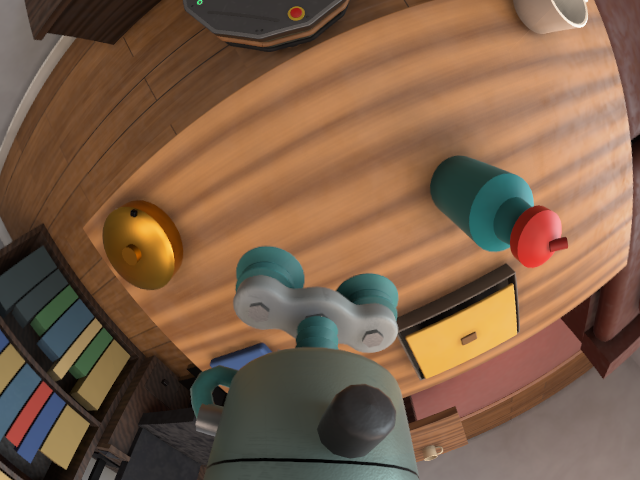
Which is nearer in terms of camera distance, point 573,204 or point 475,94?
point 475,94

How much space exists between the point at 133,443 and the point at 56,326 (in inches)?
30.92

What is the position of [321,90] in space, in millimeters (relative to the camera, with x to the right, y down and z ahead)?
(1, -146, 246)

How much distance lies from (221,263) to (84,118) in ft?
4.351

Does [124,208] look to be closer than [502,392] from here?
Yes

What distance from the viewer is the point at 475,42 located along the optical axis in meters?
0.213

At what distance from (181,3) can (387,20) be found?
43.39 inches

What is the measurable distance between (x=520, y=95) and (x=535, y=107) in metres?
0.027

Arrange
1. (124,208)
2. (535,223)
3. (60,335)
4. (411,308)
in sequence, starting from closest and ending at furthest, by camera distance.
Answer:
1. (535,223)
2. (124,208)
3. (411,308)
4. (60,335)

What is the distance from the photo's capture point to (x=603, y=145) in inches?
9.54

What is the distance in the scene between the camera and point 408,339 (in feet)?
1.090

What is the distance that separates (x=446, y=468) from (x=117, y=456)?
2.819m

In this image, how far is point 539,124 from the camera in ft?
0.802

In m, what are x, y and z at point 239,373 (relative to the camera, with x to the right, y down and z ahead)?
(-0.021, 0.035, 0.066)

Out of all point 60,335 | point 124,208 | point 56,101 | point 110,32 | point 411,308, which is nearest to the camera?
point 124,208

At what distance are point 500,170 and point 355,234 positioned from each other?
0.168m

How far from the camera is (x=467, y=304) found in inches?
13.69

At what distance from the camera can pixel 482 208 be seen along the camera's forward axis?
0.625 feet

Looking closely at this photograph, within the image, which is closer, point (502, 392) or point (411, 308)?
point (411, 308)

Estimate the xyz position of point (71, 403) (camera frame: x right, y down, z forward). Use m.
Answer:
(-1.328, 0.874, 0.884)

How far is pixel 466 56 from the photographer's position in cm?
22.2

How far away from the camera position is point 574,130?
0.241 metres

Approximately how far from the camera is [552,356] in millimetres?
1544
